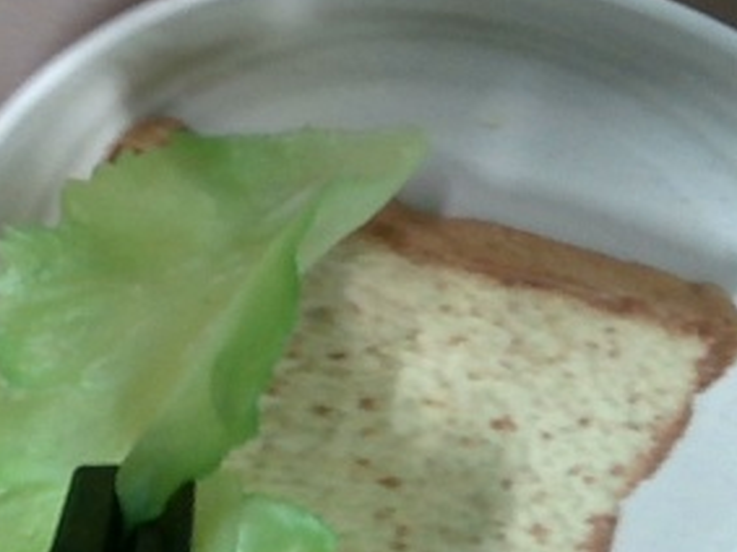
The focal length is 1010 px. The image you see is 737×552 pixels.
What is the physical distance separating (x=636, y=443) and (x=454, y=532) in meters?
0.039

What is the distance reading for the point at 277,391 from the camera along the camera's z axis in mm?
194

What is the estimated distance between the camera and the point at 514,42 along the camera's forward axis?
0.172m

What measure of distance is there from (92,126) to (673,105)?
3.92 inches

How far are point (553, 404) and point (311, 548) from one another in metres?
0.053

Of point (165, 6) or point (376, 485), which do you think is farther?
point (376, 485)

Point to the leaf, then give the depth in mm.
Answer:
[149, 316], 157 mm

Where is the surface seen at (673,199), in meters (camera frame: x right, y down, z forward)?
(0.052, -0.014, 0.186)

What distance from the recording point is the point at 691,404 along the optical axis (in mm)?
198

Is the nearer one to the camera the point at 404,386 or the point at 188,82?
the point at 188,82

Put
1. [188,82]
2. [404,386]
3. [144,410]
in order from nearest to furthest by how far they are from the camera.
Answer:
[144,410], [188,82], [404,386]

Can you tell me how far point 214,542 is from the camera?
0.521 ft

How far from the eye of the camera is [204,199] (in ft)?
0.529

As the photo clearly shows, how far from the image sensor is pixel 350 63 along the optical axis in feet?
0.575

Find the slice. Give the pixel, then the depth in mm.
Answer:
[488, 449], 201 mm

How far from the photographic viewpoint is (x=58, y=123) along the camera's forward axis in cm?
17.5

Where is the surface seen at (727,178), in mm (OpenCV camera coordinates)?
(60, -17, 180)

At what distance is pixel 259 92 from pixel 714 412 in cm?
10.6

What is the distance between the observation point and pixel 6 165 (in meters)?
0.179
